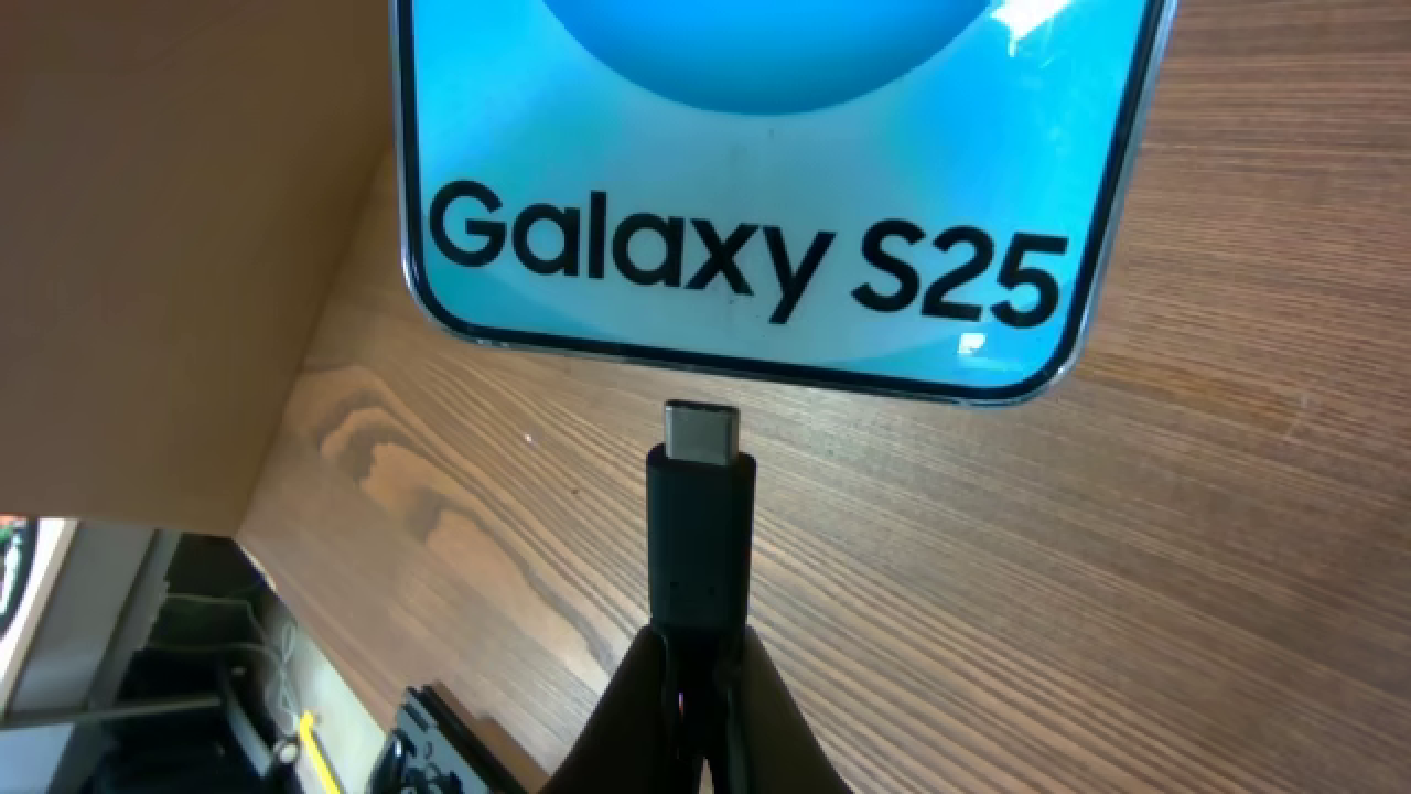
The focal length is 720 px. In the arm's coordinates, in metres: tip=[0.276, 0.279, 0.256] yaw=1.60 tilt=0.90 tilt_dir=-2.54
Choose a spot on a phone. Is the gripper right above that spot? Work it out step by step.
Phone: at (757, 188)
Where the gripper would land: (1051, 627)
Offset right in the picture ≈ 0.027 m, ignoring height (the point only appears left of the landing spot because of the viewpoint)
Offset up in the picture ≈ 0.044 m
Picture right, in the arm's axes = (cos(yaw), sin(yaw)) = (cos(1.60), sin(1.60)) = (-0.029, 1.000)
Picture up, in the arm's axes = (-sin(yaw), cos(yaw)) = (-1.000, -0.029)
Move = offset right × picture right + offset up × picture up = 0.027 × (-0.029, 1.000) + 0.044 × (-1.000, -0.029) = (-0.045, 0.026) m
Target = tip + move = (0.276, 0.279) + (-0.045, 0.026) = (0.231, 0.305) m
Length of the move = √((-0.045)² + 0.026²) = 0.052 m
Lined up (within 0.02 m)? 0.052 ≥ 0.02, so no
